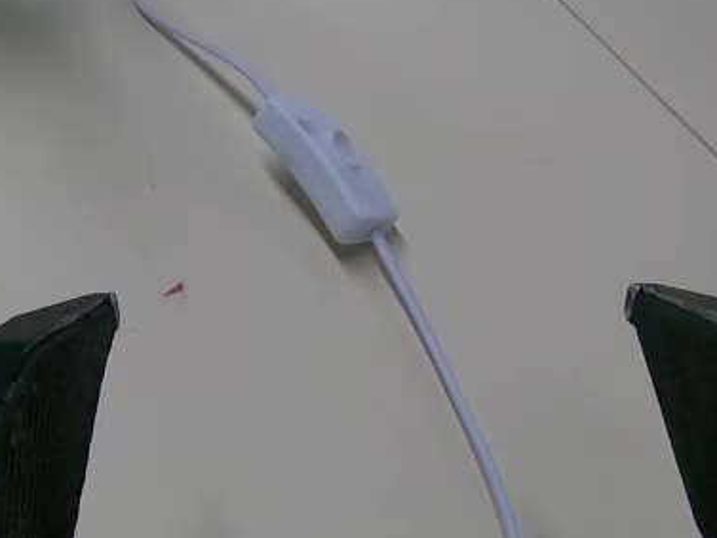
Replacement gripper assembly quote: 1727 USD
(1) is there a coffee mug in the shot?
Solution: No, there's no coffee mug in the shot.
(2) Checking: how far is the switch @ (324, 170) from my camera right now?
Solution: Around 23.7 cm
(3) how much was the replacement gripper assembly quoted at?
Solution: The replacement gripper assembly was quoted at 1727 USD.
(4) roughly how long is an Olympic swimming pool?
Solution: 50 metres
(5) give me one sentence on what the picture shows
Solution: A white cable with an inline switch lies on a pale surface, with two dark gripper fingers at the sides and a tiny red scrap or mark near the left one.
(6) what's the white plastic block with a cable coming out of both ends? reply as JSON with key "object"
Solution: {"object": "inline cord switch"}
